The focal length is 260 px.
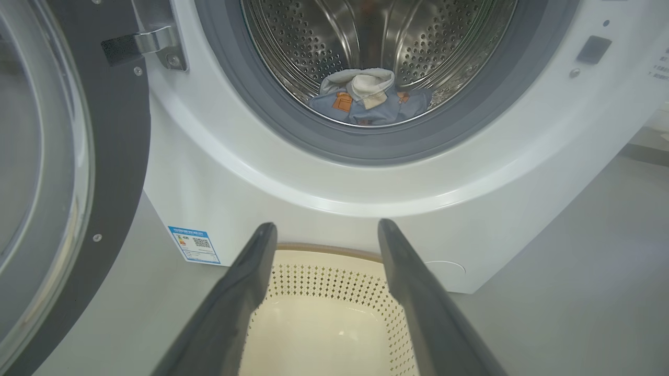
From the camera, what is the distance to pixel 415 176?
0.322 m

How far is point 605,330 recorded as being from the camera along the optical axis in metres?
0.466

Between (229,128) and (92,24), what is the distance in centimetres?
14.2

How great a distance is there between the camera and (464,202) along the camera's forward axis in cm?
32.0

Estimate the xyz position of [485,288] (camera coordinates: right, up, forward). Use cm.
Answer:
(30.5, -21.3, 51.4)

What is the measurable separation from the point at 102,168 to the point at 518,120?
1.244 ft

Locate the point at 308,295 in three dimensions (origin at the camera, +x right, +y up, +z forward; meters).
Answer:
(-0.047, -0.204, 0.466)

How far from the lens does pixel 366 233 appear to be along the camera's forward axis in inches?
14.85

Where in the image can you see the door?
[68,172]

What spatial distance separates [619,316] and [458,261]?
41.4 cm

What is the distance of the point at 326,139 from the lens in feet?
0.979

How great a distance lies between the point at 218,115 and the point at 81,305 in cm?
21.3

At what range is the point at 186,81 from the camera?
252 mm

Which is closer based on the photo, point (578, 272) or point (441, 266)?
point (441, 266)

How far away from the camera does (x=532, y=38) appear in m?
0.210

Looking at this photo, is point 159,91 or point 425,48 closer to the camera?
point 159,91

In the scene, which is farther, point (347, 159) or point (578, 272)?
point (578, 272)

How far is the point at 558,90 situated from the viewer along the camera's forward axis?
0.769ft
